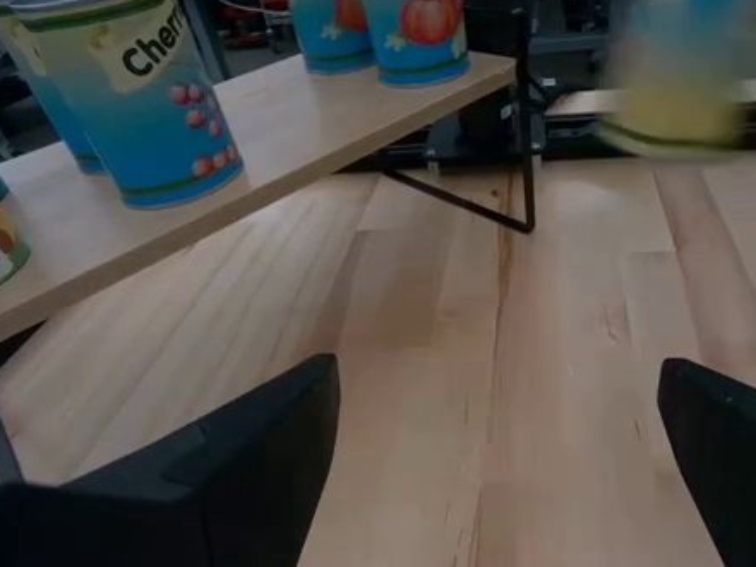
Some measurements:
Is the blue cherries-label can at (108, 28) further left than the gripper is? Yes
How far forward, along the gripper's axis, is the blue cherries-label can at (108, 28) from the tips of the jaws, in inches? 6.5 in
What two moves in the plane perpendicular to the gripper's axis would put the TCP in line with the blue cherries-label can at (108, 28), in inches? Left 6.4 in and up 3.2 in
